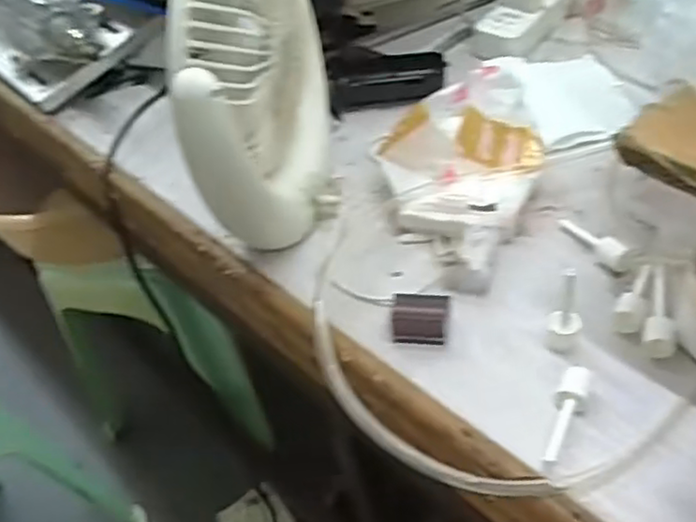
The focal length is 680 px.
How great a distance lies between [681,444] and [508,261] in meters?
0.17

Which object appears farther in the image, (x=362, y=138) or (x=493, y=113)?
(x=362, y=138)

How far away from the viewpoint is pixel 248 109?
0.42m

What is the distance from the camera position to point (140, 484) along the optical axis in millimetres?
1278

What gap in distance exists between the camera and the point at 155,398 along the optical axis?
1287mm

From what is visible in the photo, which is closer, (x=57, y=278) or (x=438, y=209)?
(x=438, y=209)

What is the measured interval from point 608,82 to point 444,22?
0.20 m

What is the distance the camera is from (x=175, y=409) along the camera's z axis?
1271 mm

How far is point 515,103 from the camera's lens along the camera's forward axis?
1.748 ft

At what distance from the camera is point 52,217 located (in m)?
0.98

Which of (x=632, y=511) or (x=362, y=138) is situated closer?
(x=632, y=511)

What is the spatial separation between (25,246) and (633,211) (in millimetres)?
809

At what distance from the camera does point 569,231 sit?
494 millimetres

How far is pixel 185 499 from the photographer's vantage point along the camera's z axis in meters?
1.25

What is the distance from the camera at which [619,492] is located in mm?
348

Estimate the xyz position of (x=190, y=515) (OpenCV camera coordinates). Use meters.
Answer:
(-0.282, 0.466, 1.247)

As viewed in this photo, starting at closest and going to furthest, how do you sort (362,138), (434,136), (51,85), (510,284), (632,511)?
(632,511), (510,284), (434,136), (362,138), (51,85)

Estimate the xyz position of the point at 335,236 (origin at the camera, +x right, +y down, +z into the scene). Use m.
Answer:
(-0.007, -0.018, 0.538)

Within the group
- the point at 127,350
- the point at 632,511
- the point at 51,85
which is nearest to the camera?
the point at 632,511

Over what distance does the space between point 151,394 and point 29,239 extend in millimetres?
422

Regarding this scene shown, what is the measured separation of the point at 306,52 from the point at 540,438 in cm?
35.7

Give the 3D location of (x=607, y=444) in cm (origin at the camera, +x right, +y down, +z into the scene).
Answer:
(14.8, 10.4, 36.6)

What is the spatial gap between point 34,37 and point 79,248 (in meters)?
0.36
